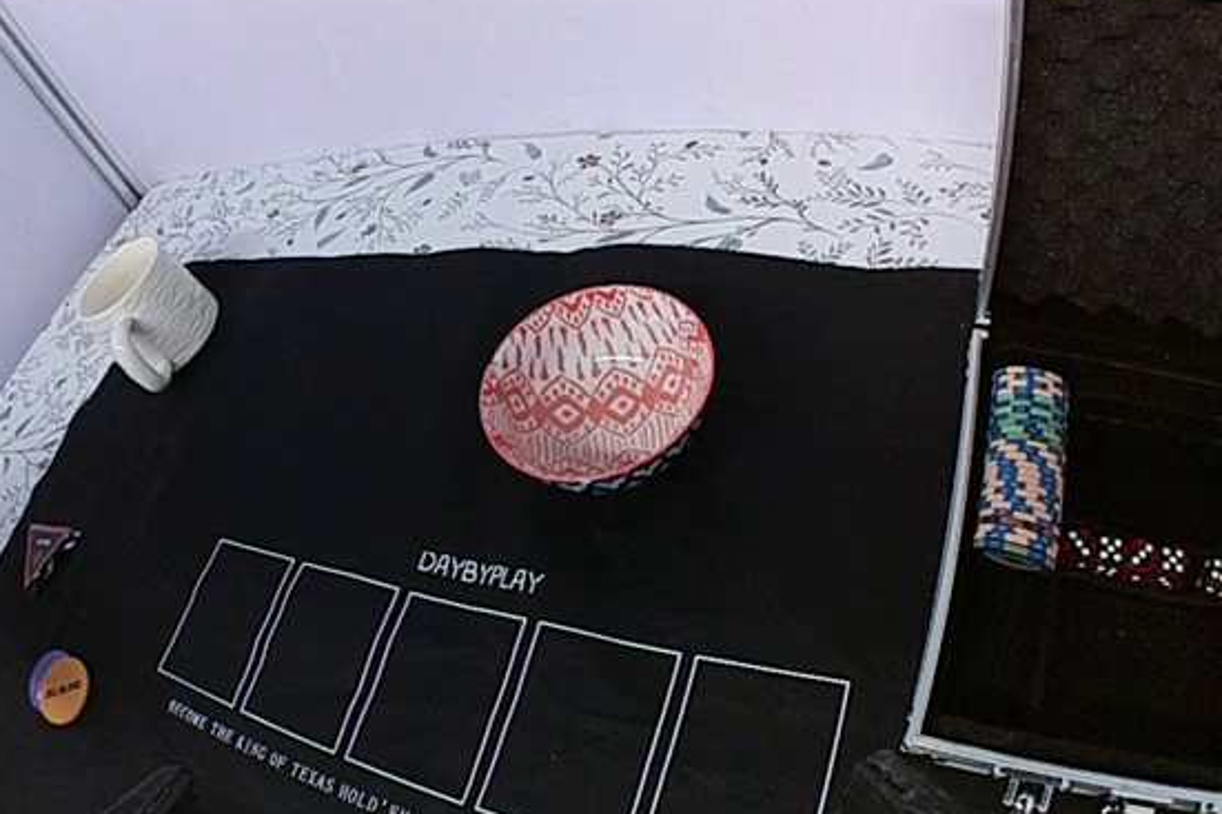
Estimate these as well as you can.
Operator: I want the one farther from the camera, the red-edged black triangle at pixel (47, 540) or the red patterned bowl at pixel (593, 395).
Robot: the red-edged black triangle
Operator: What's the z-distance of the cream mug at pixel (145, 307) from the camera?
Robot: ~53.6 cm
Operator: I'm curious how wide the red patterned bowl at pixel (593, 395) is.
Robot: ~10.6 cm
